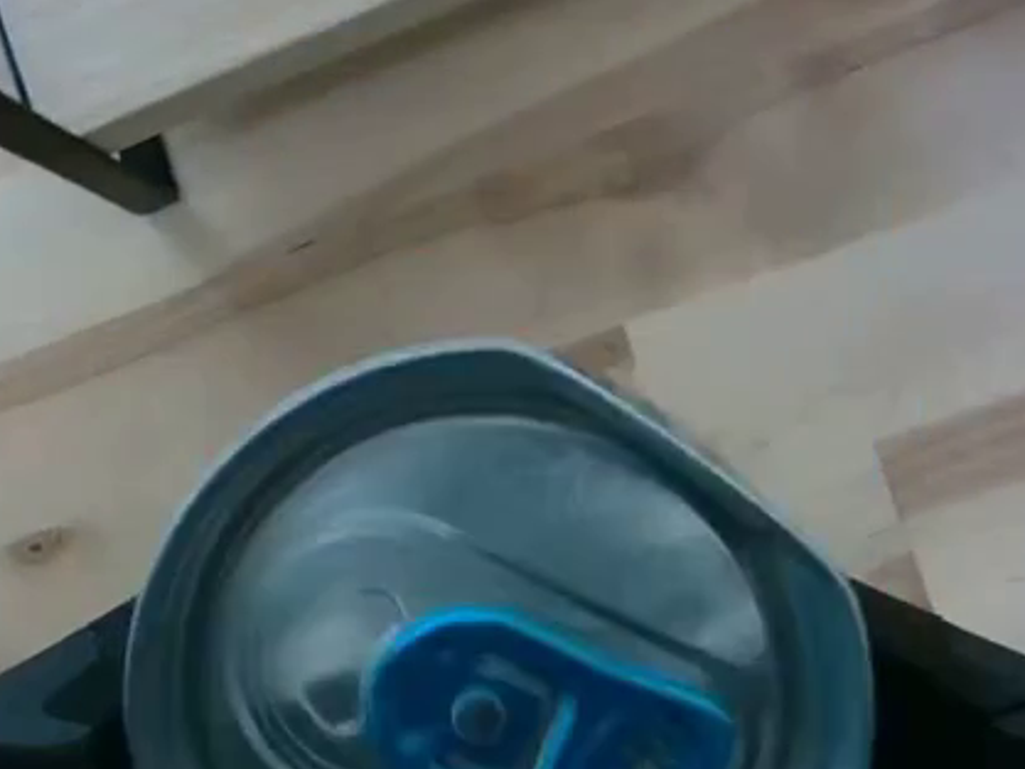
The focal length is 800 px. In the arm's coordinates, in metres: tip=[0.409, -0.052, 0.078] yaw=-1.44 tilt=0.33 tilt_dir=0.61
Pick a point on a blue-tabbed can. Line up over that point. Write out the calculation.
Blue-tabbed can: at (497, 669)
Spot straight below the gripper: (508, 566)
Gap right in the picture ~ 0.001 m
Gap up in the picture ~ 0.003 m
Picture right, in the arm's axes = (cos(yaw), sin(yaw)) = (cos(-1.44), sin(-1.44)) = (0.130, -0.991)
Picture up, in the arm's axes = (-sin(yaw), cos(yaw)) = (0.991, 0.130)
Move = gap right * picture right + gap up * picture up = 0.001 * (0.130, -0.991) + 0.003 * (0.991, 0.130) = (0.003, -0.001) m
New position = tip + move = (0.409, -0.052) + (0.003, -0.001) = (0.412, -0.053) m
Length of the move = sqrt(0.003**2 + (-0.001)**2) = 0.003 m
Already lined up (within 0.02 m)? 0.003 < 0.02, so yes
